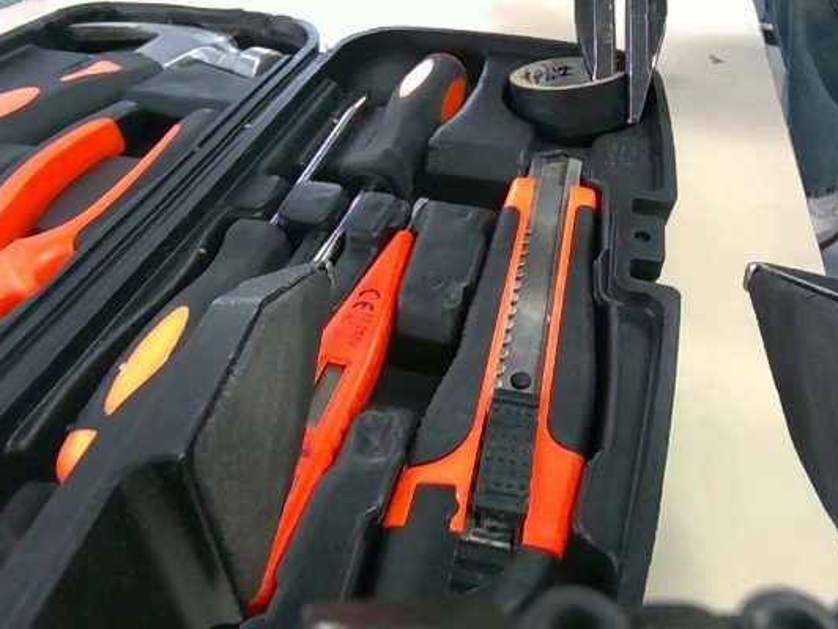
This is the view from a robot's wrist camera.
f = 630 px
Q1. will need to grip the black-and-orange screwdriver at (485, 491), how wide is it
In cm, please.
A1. Somewhere near 3.5cm.

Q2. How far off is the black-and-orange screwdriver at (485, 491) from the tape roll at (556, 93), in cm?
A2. 14.6cm

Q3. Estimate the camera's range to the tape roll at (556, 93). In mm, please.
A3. That's 224mm.

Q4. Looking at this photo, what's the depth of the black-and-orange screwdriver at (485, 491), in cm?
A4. Approximately 12.6cm.

